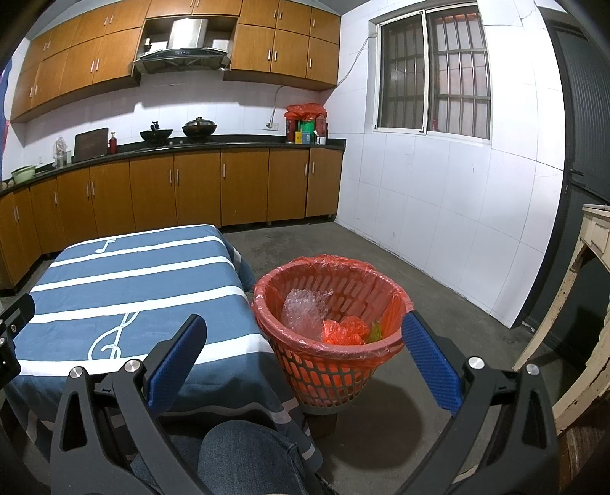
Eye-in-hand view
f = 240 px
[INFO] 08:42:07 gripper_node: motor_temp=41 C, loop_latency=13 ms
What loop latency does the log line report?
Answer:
13 ms
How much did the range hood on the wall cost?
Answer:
The photo can't show that.
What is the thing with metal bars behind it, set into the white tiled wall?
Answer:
A sliding window
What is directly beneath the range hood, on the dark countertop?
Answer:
Dark cookware
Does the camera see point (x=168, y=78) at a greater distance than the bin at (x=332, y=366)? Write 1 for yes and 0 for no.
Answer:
1
